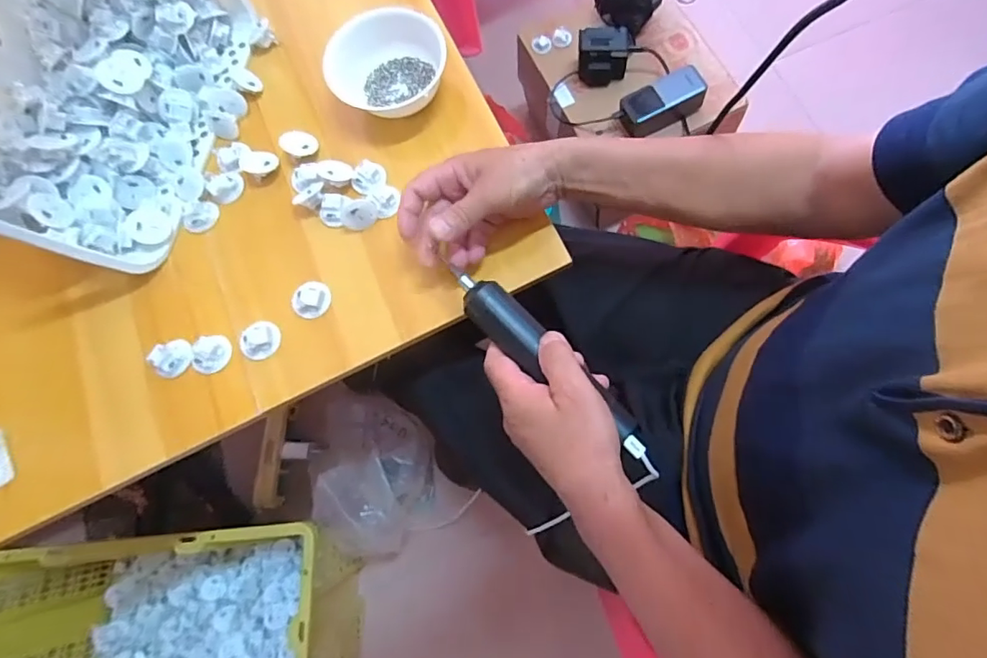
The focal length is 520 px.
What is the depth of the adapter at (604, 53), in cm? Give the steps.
Edge pixels: (604, 26), (604, 87)
Physical size ≈ 9.8 cm
Size in pixels = 87 - 26 = 61 px
Depth = focal length × physical size / size in pixels = 520 × 9.8 / 61 = 83.5 cm
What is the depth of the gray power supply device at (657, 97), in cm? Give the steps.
Edge pixels: (620, 123), (705, 81)
Physical size ≈ 14.9 cm
Size in pixels = √((705 - 620)² + (123 - 81)²) = 95 px
Depth = focal length × physical size / size in pixels = 520 × 14.9 / 95 = 81.6 cm
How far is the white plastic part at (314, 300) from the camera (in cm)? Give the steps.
Edge pixels: (291, 300), (331, 300)
Physical size ≈ 3.7 cm
Size in pixels = 331 - 291 = 40 px
Depth = focal length × physical size / size in pixels = 520 × 3.7 / 40 = 48.1 cm
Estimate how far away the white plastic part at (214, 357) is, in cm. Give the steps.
Edge pixels: (192, 353), (233, 353)
Physical size ≈ 3.6 cm
Size in pixels = 233 - 192 = 41 px
Depth = focal length × physical size / size in pixels = 520 × 3.6 / 41 = 45.7 cm
